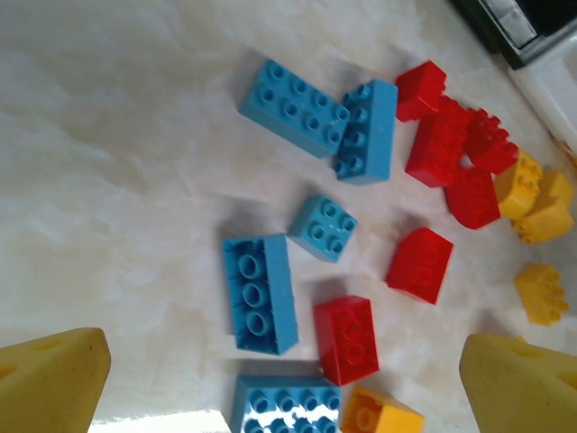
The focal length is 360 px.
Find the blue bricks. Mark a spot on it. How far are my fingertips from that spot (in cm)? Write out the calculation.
Where the fingertips would meet: pixel (285, 349), depth ≈ 9.4 cm
Blue bricks: pixel (261, 302), depth ≈ 19.2 cm
Ahead = object depth - fingertip depth = 19.2 - 9.4 = 9.8 cm
Right of the fingertips ≈ -1.2 cm
Down from the fingertips ≈ 1.1 cm
Total distance = √(ahead² + right² + down²) = √(9.8² + (-1.2)² + 1.1²) = 9.9 cm
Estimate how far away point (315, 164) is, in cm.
24.0
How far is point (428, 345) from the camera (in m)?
0.280
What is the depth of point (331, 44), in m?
0.248
